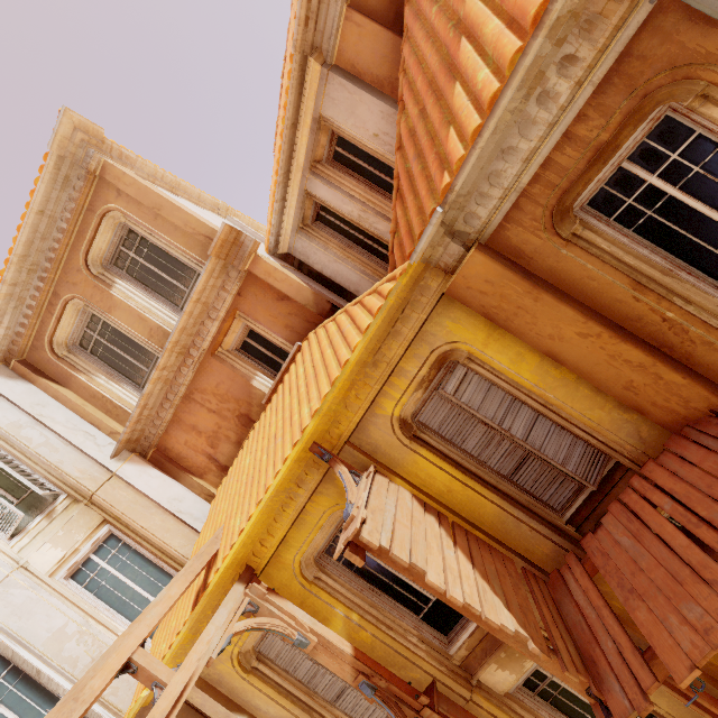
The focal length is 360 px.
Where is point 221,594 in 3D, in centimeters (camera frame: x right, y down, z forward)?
(-226, 386, 590)

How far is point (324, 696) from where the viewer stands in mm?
6422

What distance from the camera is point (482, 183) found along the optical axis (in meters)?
3.92

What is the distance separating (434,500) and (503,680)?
335 centimetres

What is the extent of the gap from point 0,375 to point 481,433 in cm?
1060

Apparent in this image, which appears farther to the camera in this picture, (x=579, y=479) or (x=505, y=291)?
(x=579, y=479)

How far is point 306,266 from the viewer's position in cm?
1030

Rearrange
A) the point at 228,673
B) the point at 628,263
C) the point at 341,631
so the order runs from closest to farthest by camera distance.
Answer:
the point at 628,263
the point at 341,631
the point at 228,673

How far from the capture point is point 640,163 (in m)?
3.66

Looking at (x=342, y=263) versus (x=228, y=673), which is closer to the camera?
(x=228, y=673)

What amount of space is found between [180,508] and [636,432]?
8595 mm

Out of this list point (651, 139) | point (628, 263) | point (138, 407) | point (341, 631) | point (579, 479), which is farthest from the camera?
point (138, 407)

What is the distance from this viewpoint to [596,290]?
4.21 meters

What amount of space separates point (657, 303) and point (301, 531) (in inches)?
225

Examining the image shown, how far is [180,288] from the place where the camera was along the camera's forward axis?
27.1ft

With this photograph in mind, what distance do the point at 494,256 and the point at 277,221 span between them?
6490 millimetres

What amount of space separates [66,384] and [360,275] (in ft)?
24.8

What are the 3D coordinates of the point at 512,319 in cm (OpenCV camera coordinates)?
(201, -52, 471)

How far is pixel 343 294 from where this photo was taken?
1034 cm

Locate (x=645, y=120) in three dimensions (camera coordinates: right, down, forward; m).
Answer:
(2.60, -2.16, 3.26)

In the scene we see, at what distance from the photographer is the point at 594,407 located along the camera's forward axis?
15.8ft

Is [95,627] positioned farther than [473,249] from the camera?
Yes

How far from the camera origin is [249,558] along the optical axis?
573 centimetres
